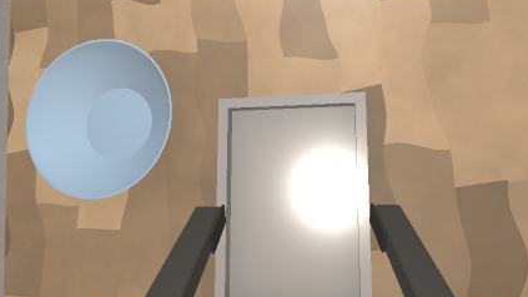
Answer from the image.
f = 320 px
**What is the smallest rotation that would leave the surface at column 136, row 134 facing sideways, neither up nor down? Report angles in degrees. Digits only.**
90

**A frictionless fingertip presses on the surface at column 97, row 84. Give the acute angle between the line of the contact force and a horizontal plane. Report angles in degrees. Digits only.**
55

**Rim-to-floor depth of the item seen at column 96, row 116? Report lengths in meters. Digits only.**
0.03

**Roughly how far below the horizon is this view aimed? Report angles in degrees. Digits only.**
75

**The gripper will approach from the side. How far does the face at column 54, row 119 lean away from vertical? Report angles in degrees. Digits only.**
51

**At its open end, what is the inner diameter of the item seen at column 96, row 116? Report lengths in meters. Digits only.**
0.13

